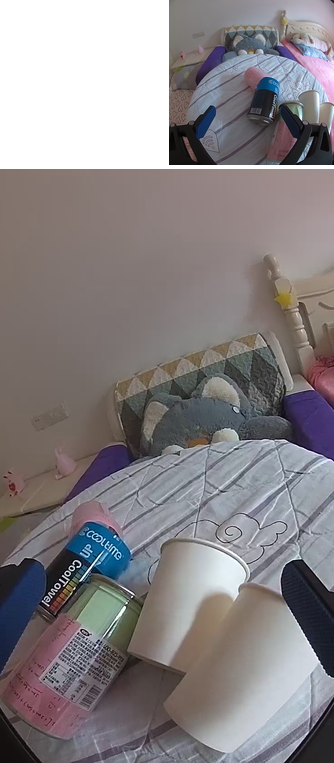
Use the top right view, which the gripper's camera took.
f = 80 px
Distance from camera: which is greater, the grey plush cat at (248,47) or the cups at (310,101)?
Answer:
the grey plush cat
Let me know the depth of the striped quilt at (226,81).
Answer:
approximately 27.6 cm
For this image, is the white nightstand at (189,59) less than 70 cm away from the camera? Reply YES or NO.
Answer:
NO
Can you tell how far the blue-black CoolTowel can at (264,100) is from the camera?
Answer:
approximately 16.4 cm
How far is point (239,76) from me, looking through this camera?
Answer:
approximately 29.3 cm
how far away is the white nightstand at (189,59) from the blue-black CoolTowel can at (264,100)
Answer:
approximately 130.9 cm
